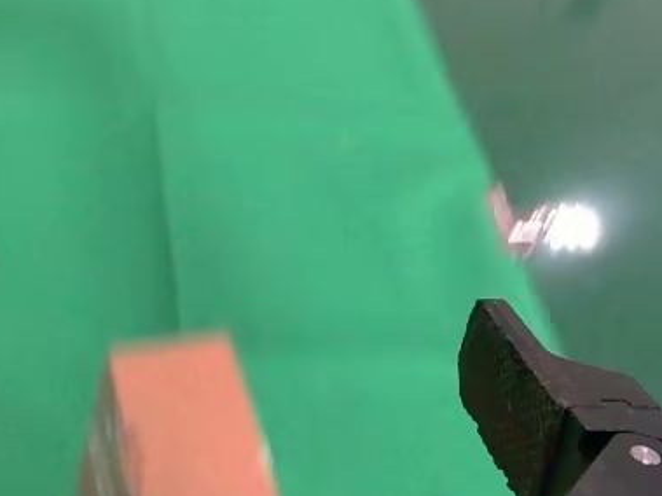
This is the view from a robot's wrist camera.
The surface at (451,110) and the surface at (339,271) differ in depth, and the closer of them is the surface at (339,271).
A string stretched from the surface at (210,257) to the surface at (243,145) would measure 13.9 centimeters.
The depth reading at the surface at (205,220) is 67.1 centimeters.
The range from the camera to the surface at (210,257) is 64.9 centimeters.
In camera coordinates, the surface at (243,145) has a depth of 73.7 centimeters.
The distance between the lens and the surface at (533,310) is 72.6 centimeters.
